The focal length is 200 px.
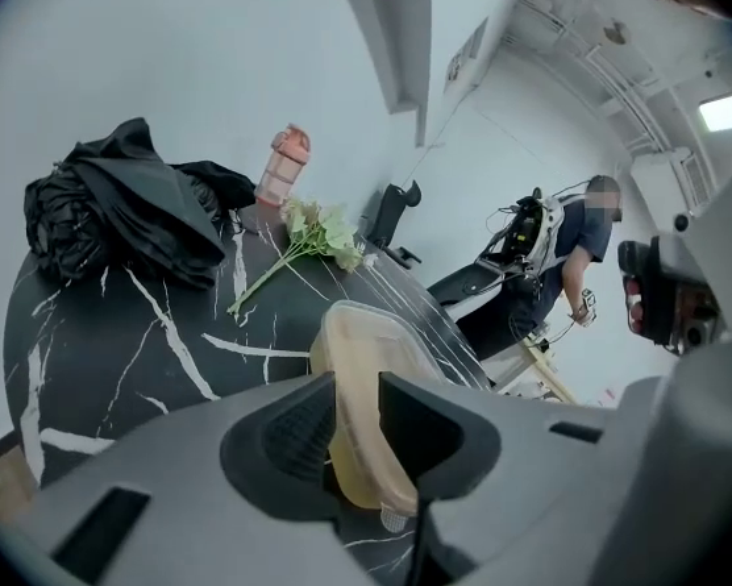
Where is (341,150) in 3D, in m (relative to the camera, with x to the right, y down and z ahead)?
(-0.106, -0.640, 0.762)

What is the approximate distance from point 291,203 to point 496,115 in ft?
7.058

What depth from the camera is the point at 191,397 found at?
0.089 metres

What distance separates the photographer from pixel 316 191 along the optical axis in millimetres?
833

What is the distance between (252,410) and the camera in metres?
0.066

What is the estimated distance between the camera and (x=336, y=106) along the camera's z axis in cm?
52.4

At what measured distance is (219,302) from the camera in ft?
0.497

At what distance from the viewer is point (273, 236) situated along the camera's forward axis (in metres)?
0.302

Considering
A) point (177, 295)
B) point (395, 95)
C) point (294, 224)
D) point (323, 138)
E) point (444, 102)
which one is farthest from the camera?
point (444, 102)

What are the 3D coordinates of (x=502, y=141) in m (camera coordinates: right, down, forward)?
(1.251, -1.329, 1.298)

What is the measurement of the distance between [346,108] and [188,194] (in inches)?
29.83

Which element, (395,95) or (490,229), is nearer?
(395,95)

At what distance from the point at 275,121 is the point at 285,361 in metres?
0.595

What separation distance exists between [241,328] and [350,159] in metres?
1.012

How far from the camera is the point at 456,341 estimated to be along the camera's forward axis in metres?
0.441

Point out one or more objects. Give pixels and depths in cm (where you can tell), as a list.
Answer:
- person [582, 248]
- tray [366, 352]
- pink bottle [279, 167]: 36.5 cm

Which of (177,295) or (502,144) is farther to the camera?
(502,144)

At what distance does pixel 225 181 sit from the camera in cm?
21.8
